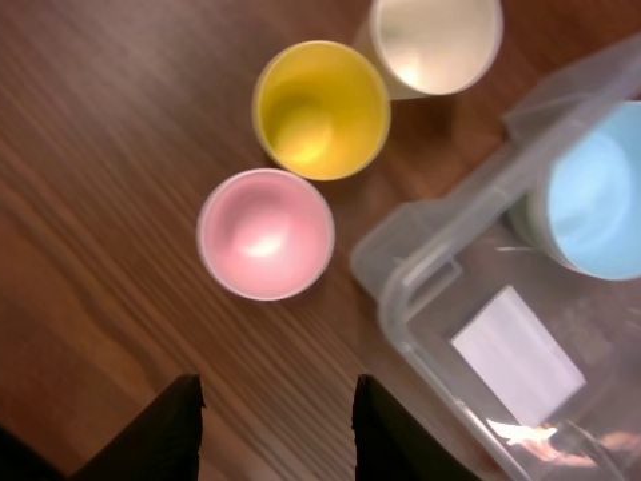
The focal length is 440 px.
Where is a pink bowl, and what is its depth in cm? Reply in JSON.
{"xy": [263, 222], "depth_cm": 32.8}
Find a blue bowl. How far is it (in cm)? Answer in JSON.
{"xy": [617, 206], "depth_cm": 33.7}
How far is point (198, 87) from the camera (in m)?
0.311
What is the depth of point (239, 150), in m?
0.321
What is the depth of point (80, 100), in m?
0.302
